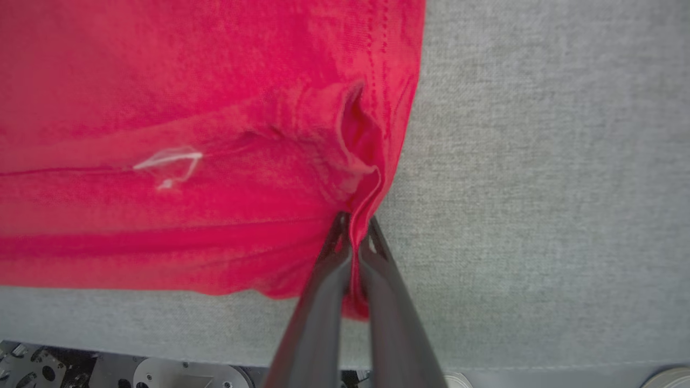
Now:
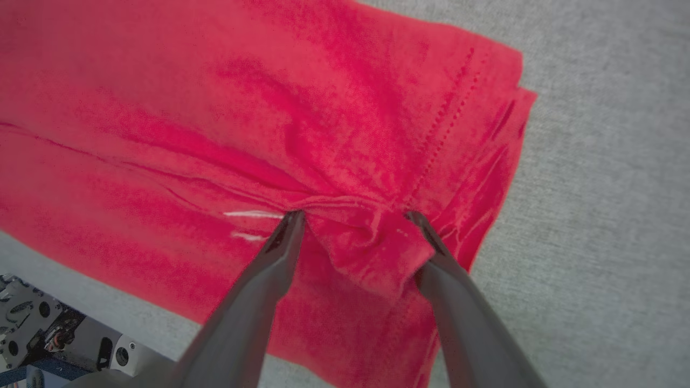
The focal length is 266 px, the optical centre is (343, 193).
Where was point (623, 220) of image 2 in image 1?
[549, 30]
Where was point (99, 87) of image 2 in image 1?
out of view
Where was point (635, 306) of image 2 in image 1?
[592, 122]
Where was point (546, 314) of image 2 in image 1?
[501, 161]
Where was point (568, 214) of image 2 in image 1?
[489, 42]
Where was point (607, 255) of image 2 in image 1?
[544, 74]
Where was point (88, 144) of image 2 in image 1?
out of view
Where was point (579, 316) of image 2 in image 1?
[536, 151]
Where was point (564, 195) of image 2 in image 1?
[479, 23]
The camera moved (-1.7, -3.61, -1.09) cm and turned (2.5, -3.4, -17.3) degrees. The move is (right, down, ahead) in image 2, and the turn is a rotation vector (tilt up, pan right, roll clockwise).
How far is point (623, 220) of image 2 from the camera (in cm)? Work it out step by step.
Match in image 1: (549, 30)
Lens distortion: too large to triangulate
Depth by eye ≈ 9.1 cm
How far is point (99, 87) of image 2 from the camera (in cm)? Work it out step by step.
Match in image 1: out of view, so can't triangulate
Depth by eye ≈ 11.5 cm
